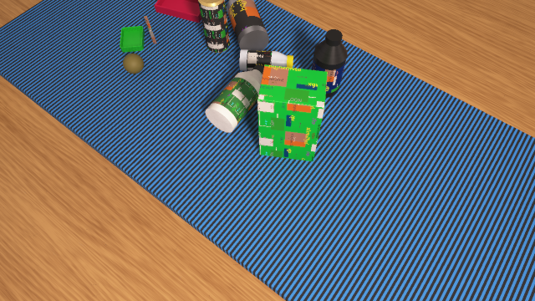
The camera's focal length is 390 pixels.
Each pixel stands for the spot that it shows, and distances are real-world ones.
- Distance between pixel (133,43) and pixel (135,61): 10.0cm
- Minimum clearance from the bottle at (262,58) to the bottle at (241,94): 0.6cm
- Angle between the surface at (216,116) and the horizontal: 90 degrees
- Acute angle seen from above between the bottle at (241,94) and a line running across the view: 58 degrees
